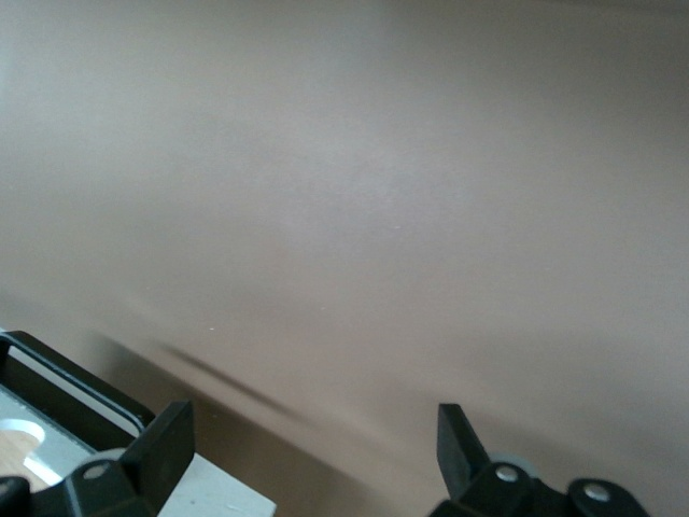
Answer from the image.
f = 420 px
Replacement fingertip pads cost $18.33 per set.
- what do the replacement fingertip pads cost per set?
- They cost $18.33 per set.
- How far is the spot at pixel (521, 107) from where the picture was taken? Tell me briefly.
- I'd estimate 339 mm.
- For this image, determine the depth of the spot at pixel (422, 150). Tell me briefly.
- That's 364 mm.
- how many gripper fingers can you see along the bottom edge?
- Two
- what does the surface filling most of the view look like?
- Plain, smooth beige-grey surface
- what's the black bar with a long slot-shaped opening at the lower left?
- It looks like a black handle.
- Range to the spot at pixel (560, 42)? Tell me briefly.
- 330 mm, roughly.
- How far does the camera sit from the white panel seen at (221, 494)? Tell me briefly.
- About 284 mm from the camera.
